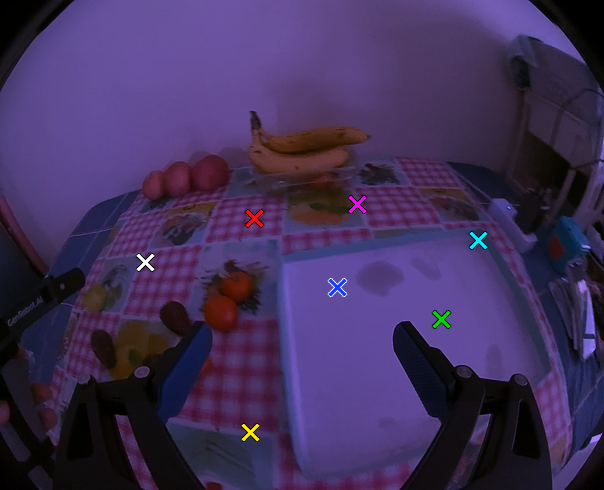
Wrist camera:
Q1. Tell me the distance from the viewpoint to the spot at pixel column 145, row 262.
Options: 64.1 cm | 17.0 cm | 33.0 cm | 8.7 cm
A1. 33.0 cm

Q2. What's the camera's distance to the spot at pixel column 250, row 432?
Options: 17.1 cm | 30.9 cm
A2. 17.1 cm

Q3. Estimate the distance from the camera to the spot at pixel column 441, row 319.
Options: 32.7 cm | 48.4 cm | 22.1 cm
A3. 22.1 cm

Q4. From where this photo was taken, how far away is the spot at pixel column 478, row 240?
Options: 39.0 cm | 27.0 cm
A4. 27.0 cm

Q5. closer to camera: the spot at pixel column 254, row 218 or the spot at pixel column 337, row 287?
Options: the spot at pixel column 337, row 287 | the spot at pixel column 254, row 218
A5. the spot at pixel column 337, row 287

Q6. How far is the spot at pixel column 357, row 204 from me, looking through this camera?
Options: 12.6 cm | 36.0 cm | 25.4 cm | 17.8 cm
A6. 36.0 cm

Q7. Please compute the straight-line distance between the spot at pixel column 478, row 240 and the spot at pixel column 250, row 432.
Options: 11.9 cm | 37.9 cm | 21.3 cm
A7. 37.9 cm

